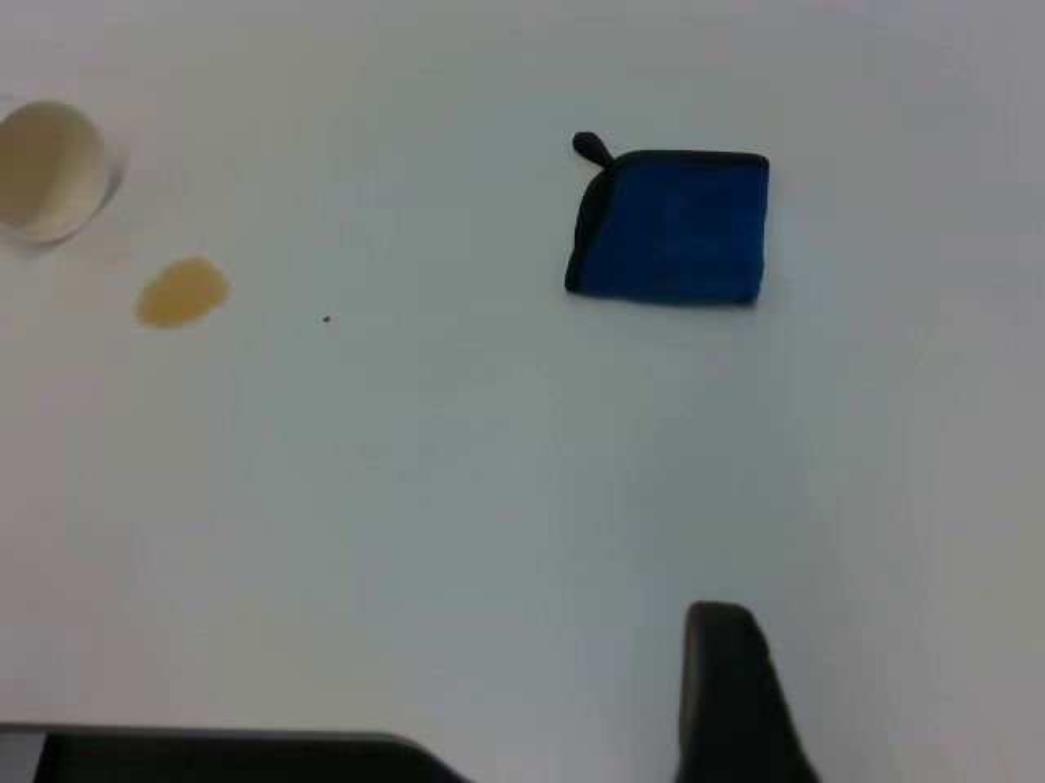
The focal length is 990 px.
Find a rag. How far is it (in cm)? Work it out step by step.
Position in the image: (673, 224)
Endpoints: (578, 215), (763, 228)
Apparent span = √((763 - 578)² + (228 - 215)²) = 185 px
Actual span ≈ 11.2 cm
Distance = focal length · actual span / apparent span = 990 · 11.2 / 185 = 59.9 cm
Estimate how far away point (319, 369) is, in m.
0.58
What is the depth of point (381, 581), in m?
0.51
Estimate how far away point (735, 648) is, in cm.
10.9
